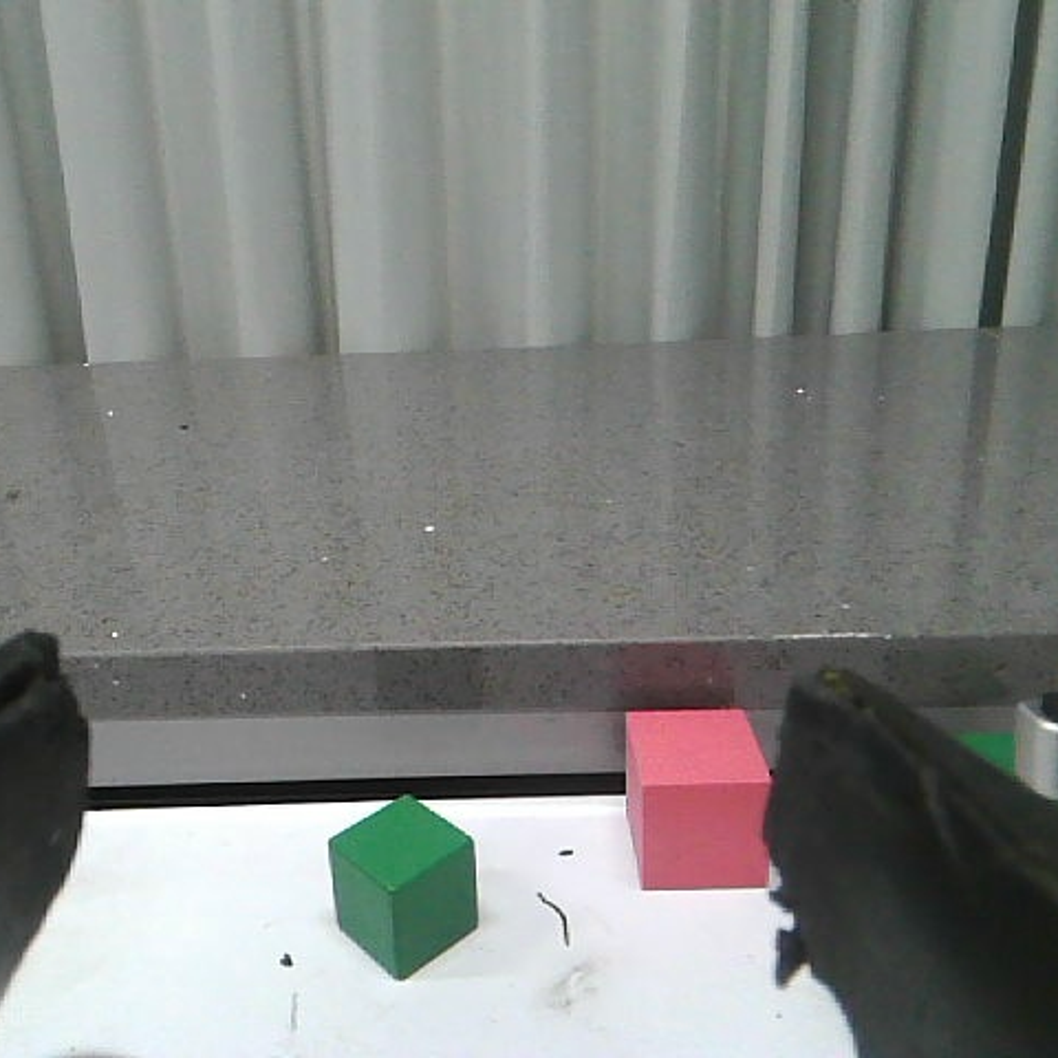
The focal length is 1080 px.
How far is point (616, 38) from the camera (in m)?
1.07
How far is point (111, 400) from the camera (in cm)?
104.8
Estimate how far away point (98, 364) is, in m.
1.19
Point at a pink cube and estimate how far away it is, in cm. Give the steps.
Location: (699, 776)
Opposite edges: (698, 710), (698, 887)
Size in pixels = 887 - 710 = 177 px
Physical size ≈ 8.3 cm
Distance from the camera = focal length * physical size / size in pixels = 1080 * 8.3 / 177 = 50.6 cm
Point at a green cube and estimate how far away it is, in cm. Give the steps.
Location: (400, 865)
Opposite edges: (341, 927), (467, 838)
Size in pixels = sqrt((467 - 341)^2 + (927 - 838)^2) = 154 px
Physical size ≈ 7.3 cm
Distance from the camera = focal length * physical size / size in pixels = 1080 * 7.3 / 154 = 51.2 cm
